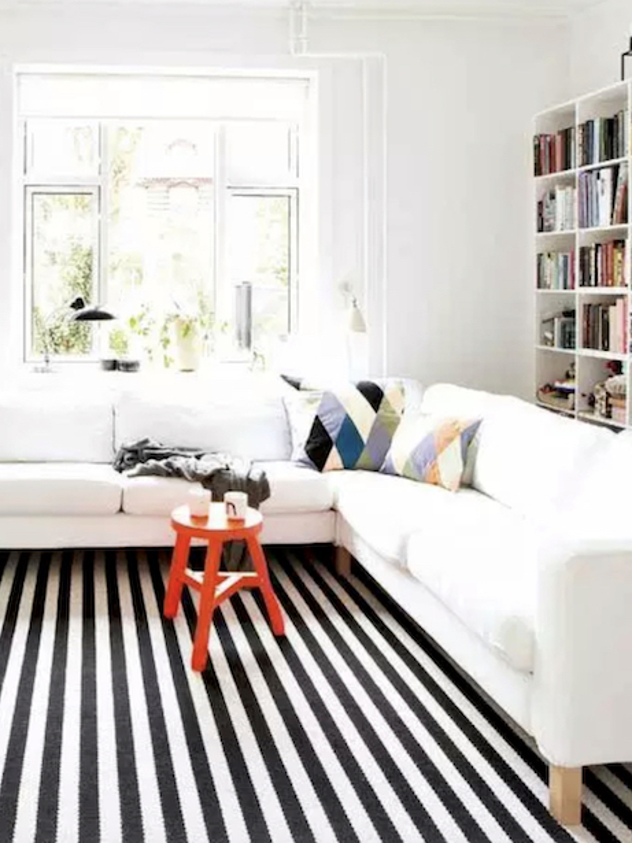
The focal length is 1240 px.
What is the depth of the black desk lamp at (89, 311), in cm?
596.9
